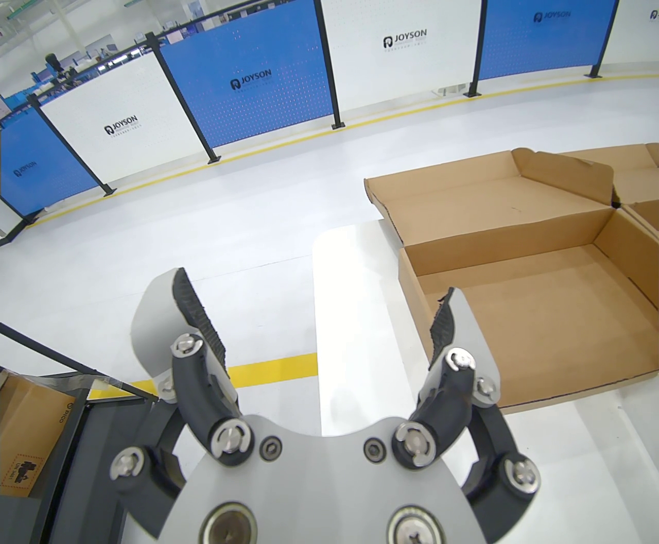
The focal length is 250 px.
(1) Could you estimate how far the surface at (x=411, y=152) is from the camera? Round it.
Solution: 201 centimeters.
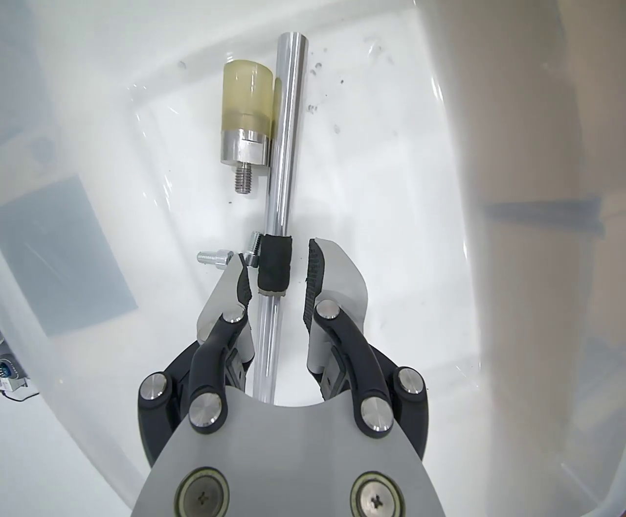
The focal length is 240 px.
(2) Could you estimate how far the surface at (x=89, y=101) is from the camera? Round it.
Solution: 13 centimeters.
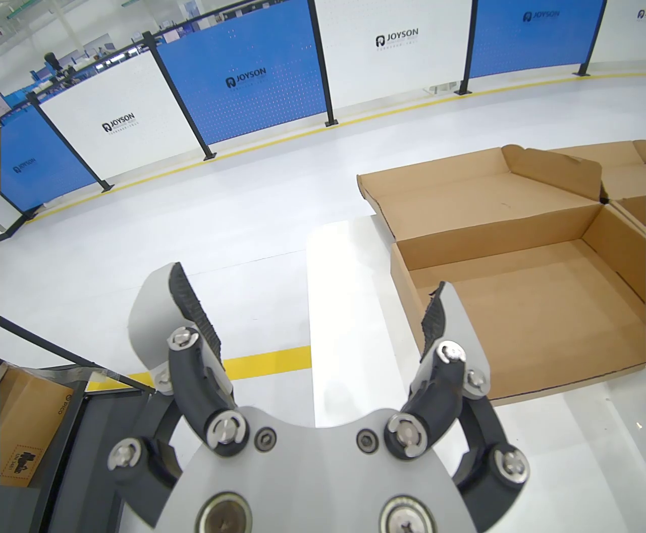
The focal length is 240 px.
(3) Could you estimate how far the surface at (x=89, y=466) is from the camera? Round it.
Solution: 64 centimeters.
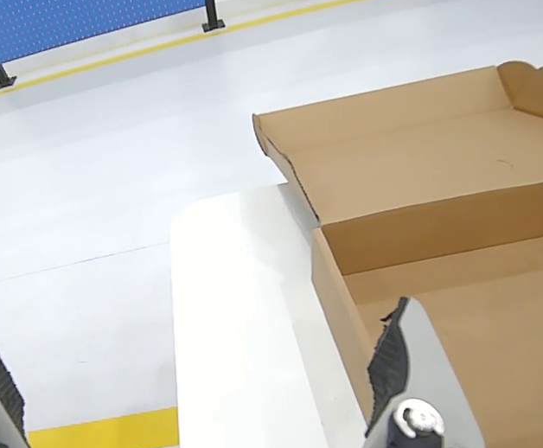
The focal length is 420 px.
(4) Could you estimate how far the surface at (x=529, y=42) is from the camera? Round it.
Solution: 224 centimeters.
